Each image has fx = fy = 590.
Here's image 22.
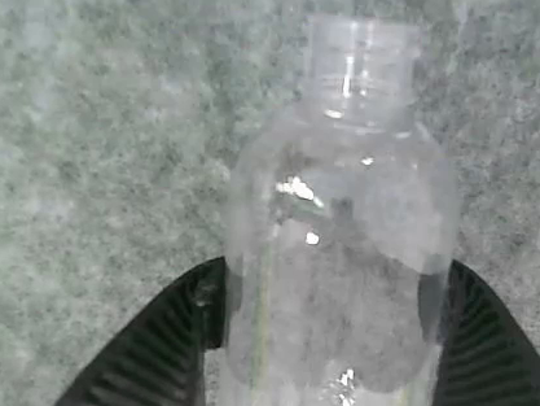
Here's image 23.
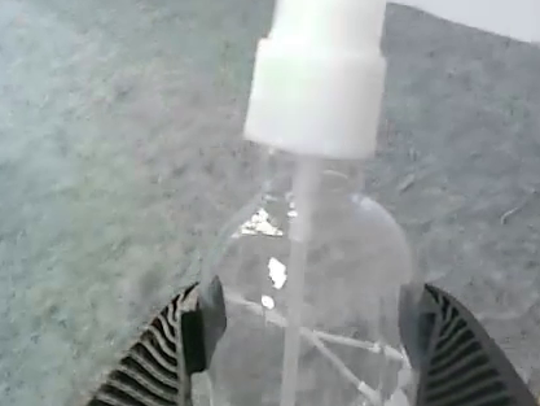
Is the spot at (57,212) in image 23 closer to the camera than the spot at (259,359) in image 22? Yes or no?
no
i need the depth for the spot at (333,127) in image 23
0.116 m
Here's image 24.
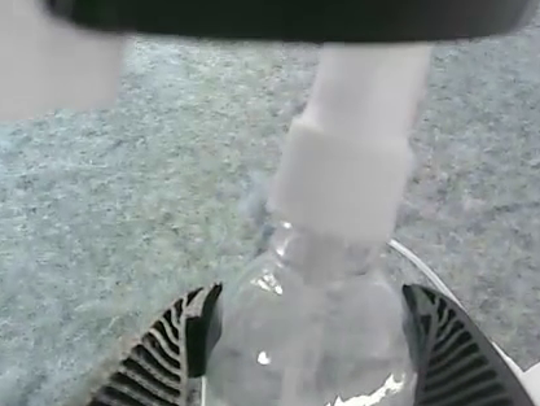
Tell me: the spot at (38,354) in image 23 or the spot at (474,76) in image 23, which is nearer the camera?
the spot at (38,354) in image 23
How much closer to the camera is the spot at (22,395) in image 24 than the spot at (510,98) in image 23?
0.121 m
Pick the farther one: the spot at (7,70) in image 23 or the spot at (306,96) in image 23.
the spot at (7,70) in image 23
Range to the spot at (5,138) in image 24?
0.324 m
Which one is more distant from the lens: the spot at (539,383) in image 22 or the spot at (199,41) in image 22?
the spot at (199,41) in image 22
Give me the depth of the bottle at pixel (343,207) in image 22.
0.119 m
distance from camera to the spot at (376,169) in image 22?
0.116 m
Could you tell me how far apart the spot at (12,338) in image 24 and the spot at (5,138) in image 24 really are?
0.119 m
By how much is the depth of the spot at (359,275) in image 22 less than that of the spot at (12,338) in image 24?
0.129 m
